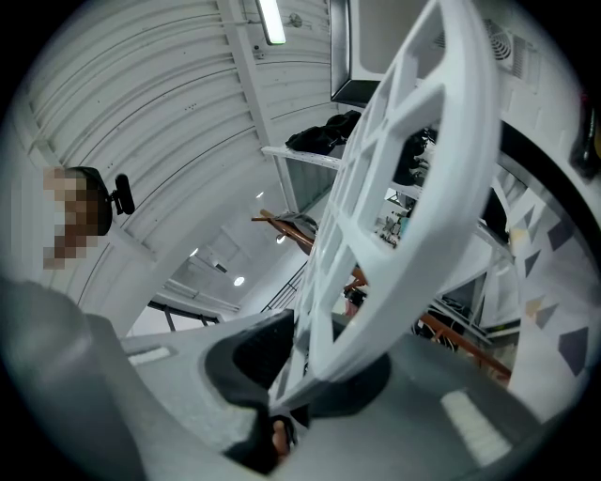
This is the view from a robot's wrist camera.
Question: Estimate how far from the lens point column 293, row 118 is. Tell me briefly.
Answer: Approximately 1.78 m.

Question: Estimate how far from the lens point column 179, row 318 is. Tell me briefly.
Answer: Approximately 3.45 m.

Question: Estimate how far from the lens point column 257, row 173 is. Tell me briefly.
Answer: Approximately 1.90 m.

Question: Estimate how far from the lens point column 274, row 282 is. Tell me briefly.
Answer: Approximately 5.54 m.

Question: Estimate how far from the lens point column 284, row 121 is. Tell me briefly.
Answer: Approximately 1.71 m.

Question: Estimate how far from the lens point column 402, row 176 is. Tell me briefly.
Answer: Approximately 0.42 m.

